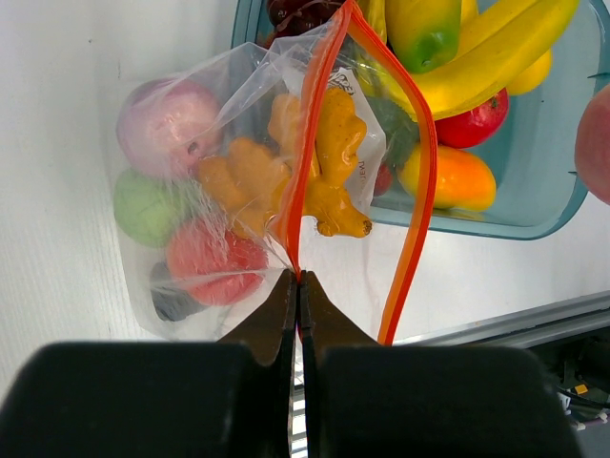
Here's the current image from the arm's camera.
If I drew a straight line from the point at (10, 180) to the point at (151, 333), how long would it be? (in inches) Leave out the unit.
7.2
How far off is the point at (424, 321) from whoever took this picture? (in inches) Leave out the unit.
17.5
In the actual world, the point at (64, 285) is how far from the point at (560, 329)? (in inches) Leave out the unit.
23.3
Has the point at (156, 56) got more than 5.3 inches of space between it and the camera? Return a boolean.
True
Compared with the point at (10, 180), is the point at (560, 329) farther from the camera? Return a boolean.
True
